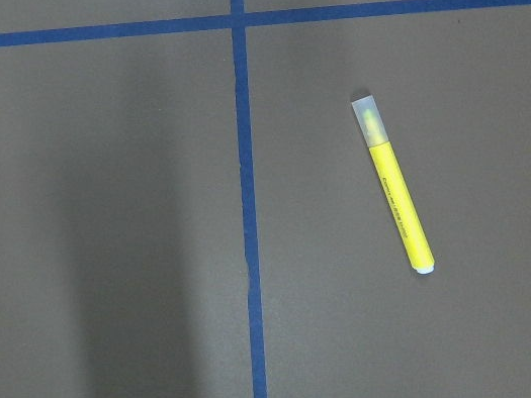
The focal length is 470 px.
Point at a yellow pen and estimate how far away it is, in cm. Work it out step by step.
Position in the image: (365, 109)
Edges: (361, 98), (427, 273)
Size in pixels = √((427 - 361)² + (273 - 98)²) = 187 px
Physical size ≈ 13.4 cm
Distance from the camera = focal length · physical size / size in pixels = 470 · 13.4 / 187 = 33.7 cm
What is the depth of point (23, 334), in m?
0.366
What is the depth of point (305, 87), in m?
0.348
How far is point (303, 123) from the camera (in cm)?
34.9
